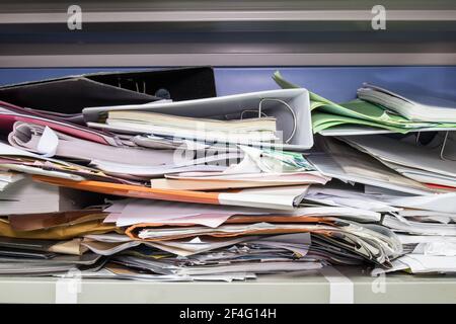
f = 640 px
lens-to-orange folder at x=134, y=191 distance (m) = 0.816
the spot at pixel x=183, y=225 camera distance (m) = 0.823
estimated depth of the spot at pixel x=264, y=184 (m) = 0.821
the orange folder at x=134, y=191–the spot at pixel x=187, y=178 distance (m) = 0.071
